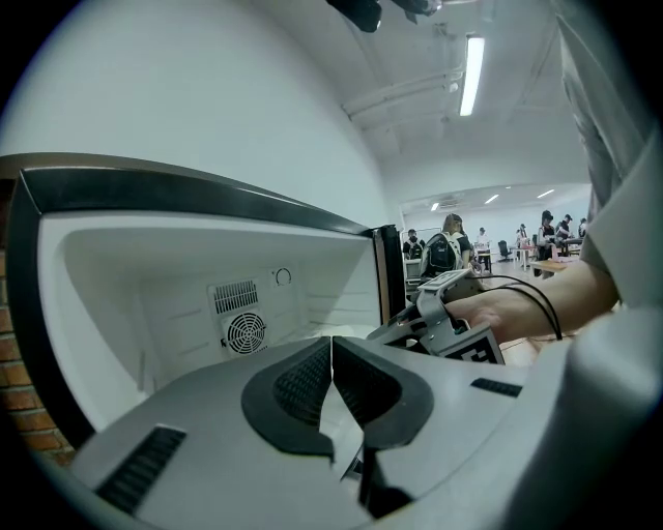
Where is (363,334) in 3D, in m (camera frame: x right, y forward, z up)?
(0.071, 0.324, -0.156)

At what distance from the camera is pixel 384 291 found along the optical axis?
328 mm

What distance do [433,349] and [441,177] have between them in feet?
10.99

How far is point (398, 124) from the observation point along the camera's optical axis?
184.5 cm

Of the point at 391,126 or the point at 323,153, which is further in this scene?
the point at 391,126

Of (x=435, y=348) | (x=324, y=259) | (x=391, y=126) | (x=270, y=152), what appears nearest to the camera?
(x=435, y=348)

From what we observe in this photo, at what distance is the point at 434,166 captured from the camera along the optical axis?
7.571 ft

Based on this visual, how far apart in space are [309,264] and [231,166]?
0.34m

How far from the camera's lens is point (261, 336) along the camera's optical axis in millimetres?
292

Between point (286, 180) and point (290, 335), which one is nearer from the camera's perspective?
point (290, 335)

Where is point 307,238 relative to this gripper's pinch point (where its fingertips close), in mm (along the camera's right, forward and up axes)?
(-32, 47, 80)

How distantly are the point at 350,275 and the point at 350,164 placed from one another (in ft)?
4.07

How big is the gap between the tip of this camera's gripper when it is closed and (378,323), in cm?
24.1

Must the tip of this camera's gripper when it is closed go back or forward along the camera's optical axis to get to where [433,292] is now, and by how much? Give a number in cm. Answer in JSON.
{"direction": "forward", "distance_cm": 7.1}

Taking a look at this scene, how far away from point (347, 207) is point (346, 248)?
2.622 ft

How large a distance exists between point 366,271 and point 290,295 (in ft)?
0.64

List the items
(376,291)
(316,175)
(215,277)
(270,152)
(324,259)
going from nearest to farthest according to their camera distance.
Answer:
1. (215,277)
2. (376,291)
3. (324,259)
4. (270,152)
5. (316,175)

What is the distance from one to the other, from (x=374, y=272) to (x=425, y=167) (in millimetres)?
3230

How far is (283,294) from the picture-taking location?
364mm

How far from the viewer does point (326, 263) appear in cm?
35.6

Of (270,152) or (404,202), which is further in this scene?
(404,202)

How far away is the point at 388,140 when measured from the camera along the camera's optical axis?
85.07 inches

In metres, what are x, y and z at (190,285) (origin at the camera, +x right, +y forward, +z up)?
(-0.224, 0.199, -0.033)

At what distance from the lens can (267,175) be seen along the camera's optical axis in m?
0.45

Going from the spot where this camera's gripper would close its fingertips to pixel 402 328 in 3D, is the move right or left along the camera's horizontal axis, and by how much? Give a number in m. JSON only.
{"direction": "right", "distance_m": 0.090}

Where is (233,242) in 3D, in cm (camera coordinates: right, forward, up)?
(-7.5, 11.0, 1.7)

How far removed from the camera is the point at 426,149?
2299mm
